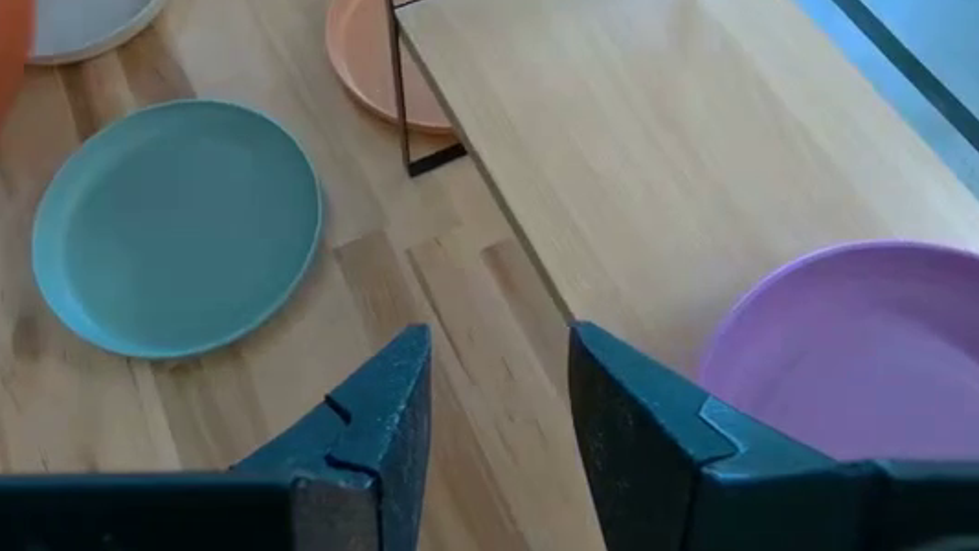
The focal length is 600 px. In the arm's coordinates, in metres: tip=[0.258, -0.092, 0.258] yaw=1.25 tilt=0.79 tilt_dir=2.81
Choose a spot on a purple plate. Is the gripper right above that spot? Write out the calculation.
Purple plate: pixel (866, 353)
Where the gripper would land: (461, 470)
Offset right in the picture ≈ 0.162 m
Offset up in the picture ≈ 0.034 m
Picture right, in the arm's axes = (cos(yaw), sin(yaw)) = (cos(1.25), sin(1.25)) = (0.315, 0.949)
Picture up, in the arm's axes = (-sin(yaw), cos(yaw)) = (-0.949, 0.315)
Move = offset right × picture right + offset up × picture up = 0.162 × (0.315, 0.949) + 0.034 × (-0.949, 0.315) = (0.019, 0.164) m
Target = tip + move = (0.258, -0.092) + (0.019, 0.164) = (0.277, 0.072) m
Length of the move = √(0.019² + 0.164²) = 0.165 m
Lined up (within 0.02 m)? 0.165 ≥ 0.02, so no
